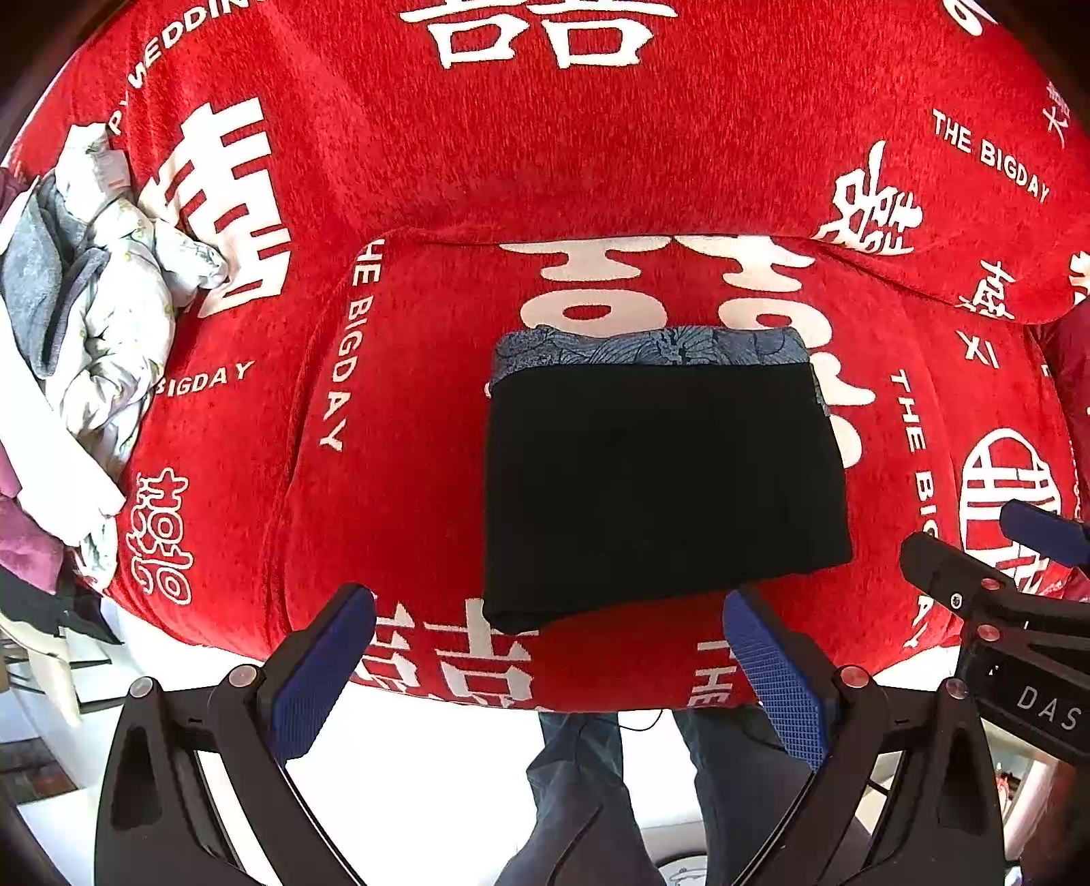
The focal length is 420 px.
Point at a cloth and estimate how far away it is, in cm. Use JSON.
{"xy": [584, 530], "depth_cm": 28.6}
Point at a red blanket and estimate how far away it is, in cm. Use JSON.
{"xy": [414, 182], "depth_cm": 38.6}
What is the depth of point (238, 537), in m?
0.385
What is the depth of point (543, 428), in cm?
29.9
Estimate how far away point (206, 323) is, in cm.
45.6
